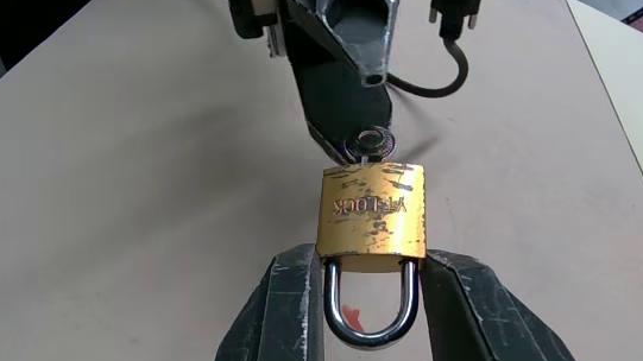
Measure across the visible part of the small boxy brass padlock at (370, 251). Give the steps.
Real size ≈ 4.3 cm
Edge pixels: (369, 163), (373, 347)
Size in pixels = sqrt((373 - 369)^2 + (347 - 163)^2) = 184 px
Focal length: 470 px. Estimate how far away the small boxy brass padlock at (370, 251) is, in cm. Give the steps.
Depth = focal length * real size / size in pixels = 470 * 4.3 / 184 = 11.0 cm
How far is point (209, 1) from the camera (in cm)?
29.0
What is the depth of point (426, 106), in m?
0.311
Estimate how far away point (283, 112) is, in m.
0.255
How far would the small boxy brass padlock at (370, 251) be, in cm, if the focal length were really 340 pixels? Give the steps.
Depth = focal length * real size / size in pixels = 340 * 4.3 / 184 = 7.9 cm
